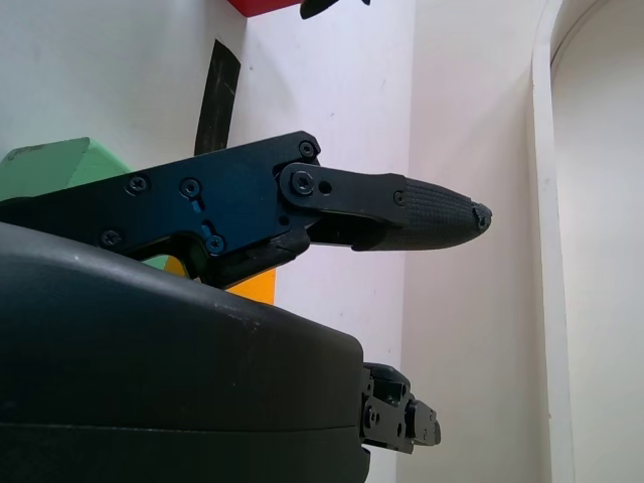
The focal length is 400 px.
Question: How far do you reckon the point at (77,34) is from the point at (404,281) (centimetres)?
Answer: 67.3 cm

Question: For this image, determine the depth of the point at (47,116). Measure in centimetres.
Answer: 16.2 cm

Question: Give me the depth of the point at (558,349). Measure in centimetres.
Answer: 64.0 cm

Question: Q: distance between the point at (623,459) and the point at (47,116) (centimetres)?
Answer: 89.5 cm

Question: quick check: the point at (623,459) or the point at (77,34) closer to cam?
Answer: the point at (77,34)

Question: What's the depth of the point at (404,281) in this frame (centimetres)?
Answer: 77.4 cm

